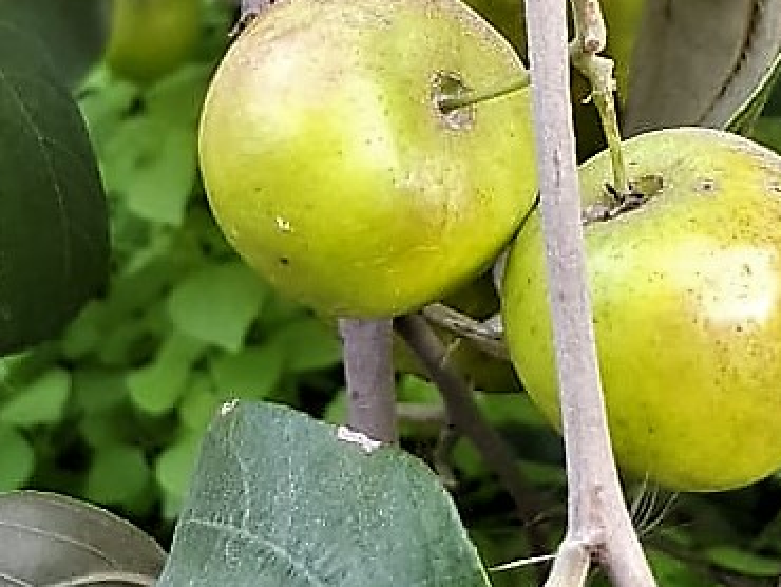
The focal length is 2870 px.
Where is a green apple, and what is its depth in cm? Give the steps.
Pixel: (701, 309)
Opposite edges: (668, 131), (735, 486)
Span in the image = √((735 − 668)² + (486 − 131)²) = 361 px
True span ≈ 3.2 cm
Depth = focal length × true span ÷ span in the image = 2870 × 3.2 ÷ 361 = 25.4 cm
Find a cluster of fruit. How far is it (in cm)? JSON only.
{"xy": [374, 96], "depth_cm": 26.0}
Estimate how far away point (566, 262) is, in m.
0.232
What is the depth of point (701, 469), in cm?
25.4
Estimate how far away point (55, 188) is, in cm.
35.1
